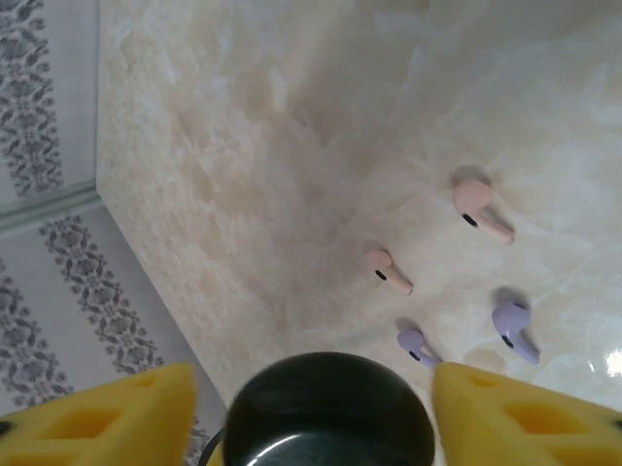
Input: What's the depth of the spot at (570, 412) in this frame?
Output: 6.6 centimetres.
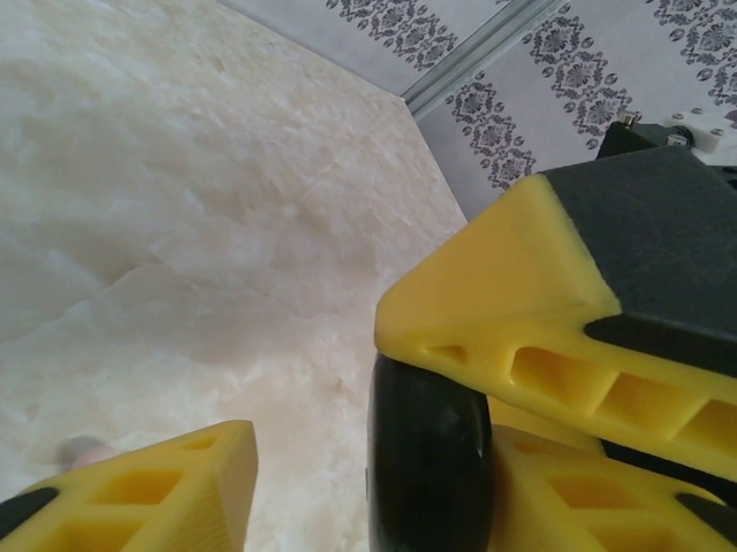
Input: What's the depth of the spot at (607, 81) in this frame?
Output: 57.9 centimetres.
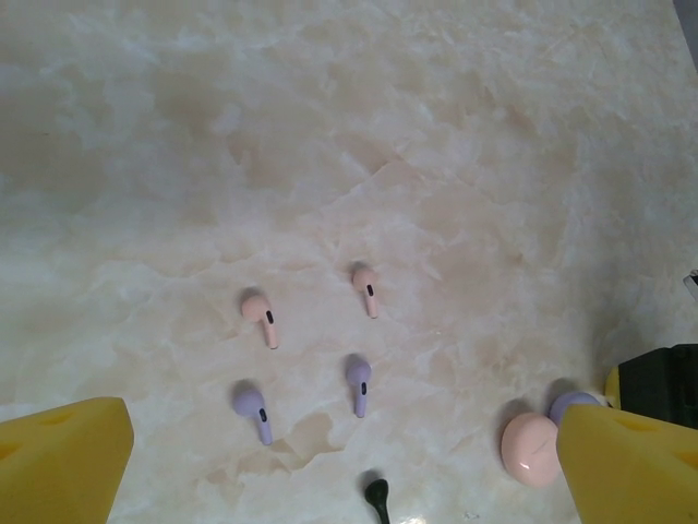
Input: What's the depth of the spot at (176, 465) in this frame?
Output: 22.4 centimetres.
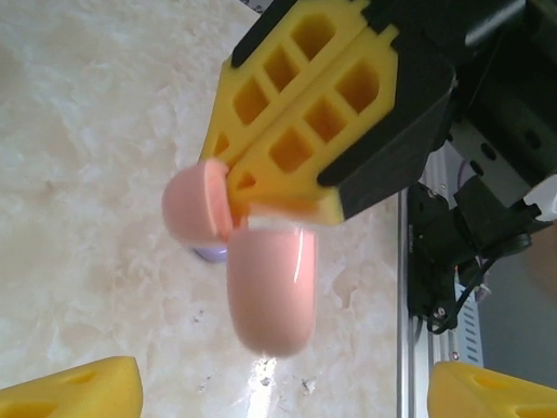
Input: What's the depth of the spot at (407, 8) in this frame?
Output: 9.8 centimetres.
